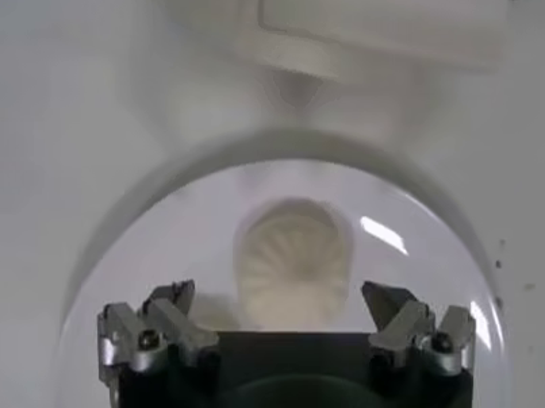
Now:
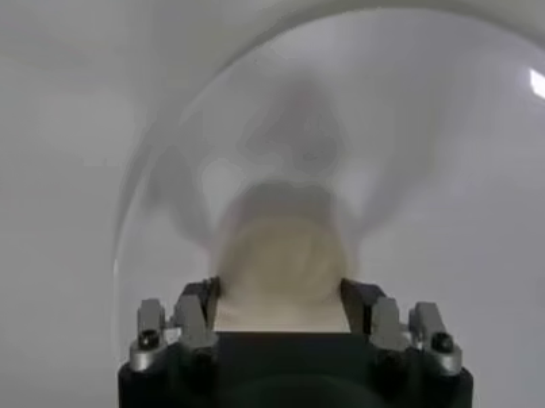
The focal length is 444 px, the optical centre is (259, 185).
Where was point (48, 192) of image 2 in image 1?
[0, 297]
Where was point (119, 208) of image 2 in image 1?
[61, 311]
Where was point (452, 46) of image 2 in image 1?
[337, 186]
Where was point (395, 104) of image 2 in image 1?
[292, 230]
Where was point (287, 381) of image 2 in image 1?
on the gripper
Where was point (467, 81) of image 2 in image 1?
[350, 213]
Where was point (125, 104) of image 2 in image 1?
[69, 224]
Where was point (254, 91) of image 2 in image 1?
[174, 222]
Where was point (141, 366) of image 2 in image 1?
on the gripper
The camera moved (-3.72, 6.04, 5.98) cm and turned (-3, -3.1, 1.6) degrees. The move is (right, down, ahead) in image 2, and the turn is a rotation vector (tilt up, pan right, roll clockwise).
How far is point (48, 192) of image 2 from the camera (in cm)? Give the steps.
Same point in image 1: (0, 297)
Lens distortion: small
Without the rotation = (0, 297) rotated by (3, 3.1, -1.6) degrees = (37, 276)
Parallax in y = 276 - 192 = 84 px
Pixels from centre = 276 - 185 = 91 px
Depth = (focal length × move down - pixels from centre × move ahead) / parallax = (444 × 6.04 - 91 × 5.98) / 84 = (2681.76 - 544.18) / 84 = 2137.58 / 84 = 25.4 cm
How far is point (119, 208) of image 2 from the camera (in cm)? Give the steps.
Same point in image 1: (61, 311)
Lens distortion: small
Without the rotation = (61, 311) rotated by (3, 3.1, -1.6) degrees = (95, 289)
Parallax in y = 289 - 208 = 81 px
Pixels from centre = 289 - 185 = 104 px
Depth = (focal length × move down - pixels from centre × move ahead) / parallax = (444 × 6.04 - 104 × 5.98) / 81 = (2681.76 - 621.92) / 81 = 2059.84 / 81 = 25.4 cm
